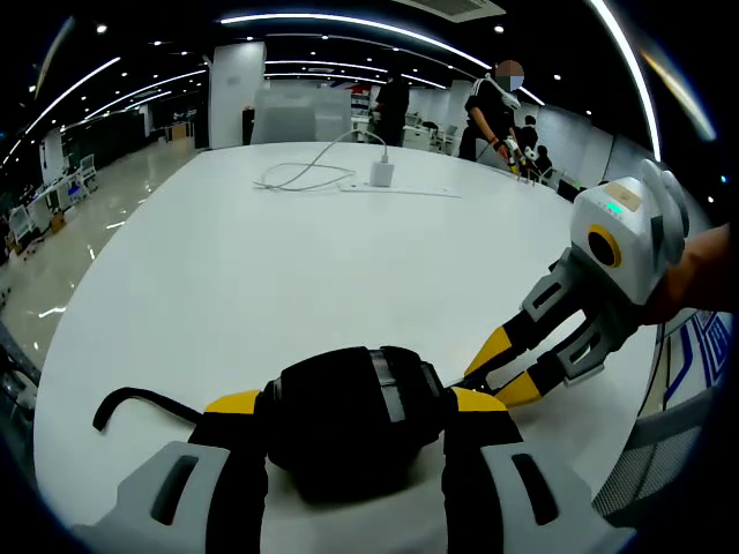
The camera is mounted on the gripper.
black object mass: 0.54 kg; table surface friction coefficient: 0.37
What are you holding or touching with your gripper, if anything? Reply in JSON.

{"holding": "a black rounded object with a grey band"}

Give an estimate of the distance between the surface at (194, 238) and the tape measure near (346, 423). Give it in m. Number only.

0.320

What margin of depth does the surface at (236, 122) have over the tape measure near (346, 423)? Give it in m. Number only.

3.517

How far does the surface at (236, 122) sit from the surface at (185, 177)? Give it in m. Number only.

4.680

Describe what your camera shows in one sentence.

A gripper's two jaws are closed around a black object on a white table, with a second hand-held gripper reaching in from the right and people standing in a large office behind.

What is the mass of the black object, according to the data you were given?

0.54 kg

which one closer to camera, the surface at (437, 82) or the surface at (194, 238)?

surface at (194, 238)

